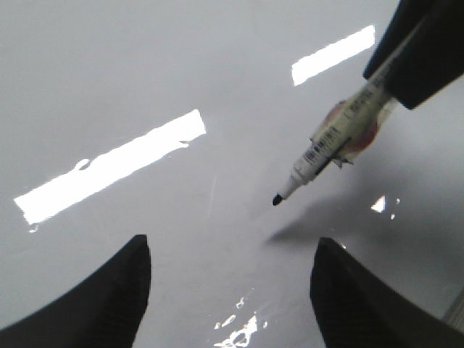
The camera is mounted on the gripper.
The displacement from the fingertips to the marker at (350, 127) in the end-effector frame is seven centimetres right, two centimetres up and nine centimetres forward.
